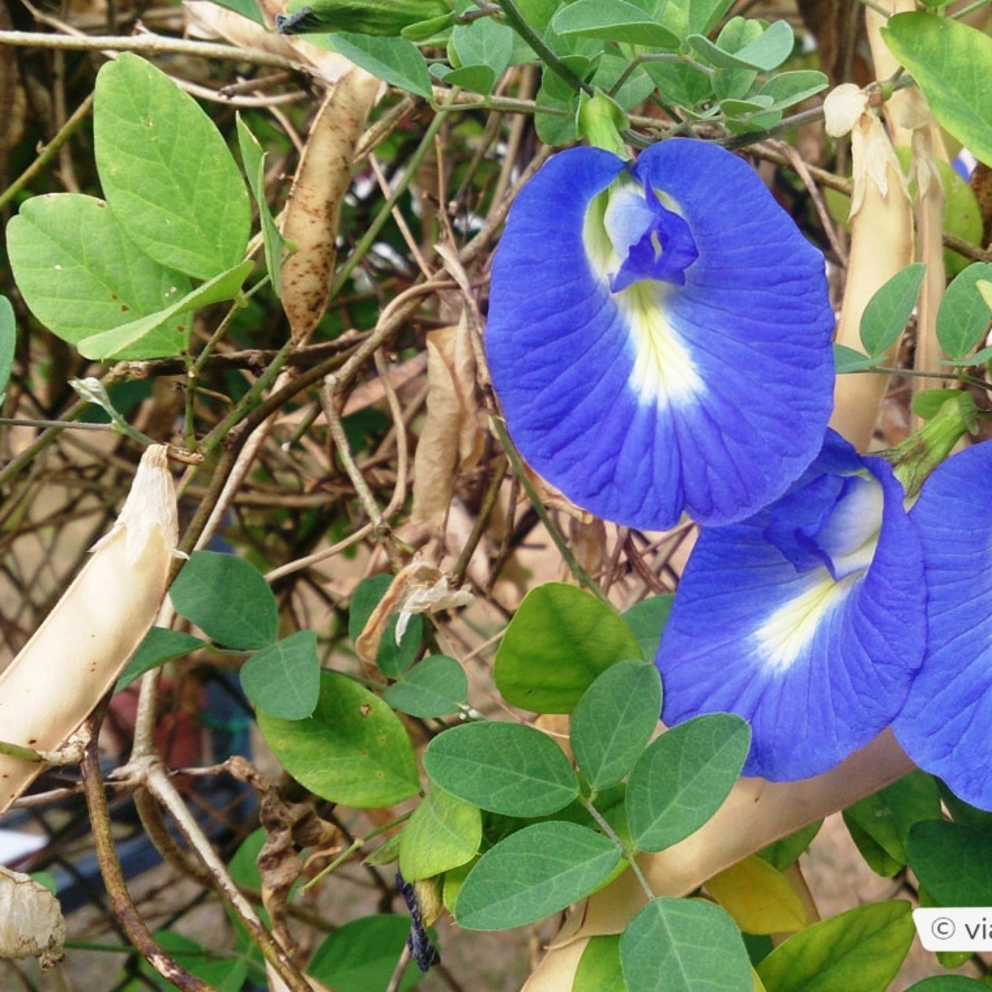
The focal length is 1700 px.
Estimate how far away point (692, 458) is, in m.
0.198
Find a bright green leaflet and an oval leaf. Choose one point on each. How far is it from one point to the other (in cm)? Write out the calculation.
Bright green leaflet: at (167, 170), depth ≈ 21.8 cm
Oval leaf: at (976, 92), depth ≈ 21.1 cm
Difference across the image ≈ 10.3 cm
Depth difference = 21.8 - 21.1 = 0.7 cm
Total distance = √(difference across the image² + depth difference²) = √(10.3² + 0.7²) = 10.3 cm
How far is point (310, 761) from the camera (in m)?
0.236
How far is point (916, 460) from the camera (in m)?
0.213
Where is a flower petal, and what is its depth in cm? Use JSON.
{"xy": [661, 342], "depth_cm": 20.5}
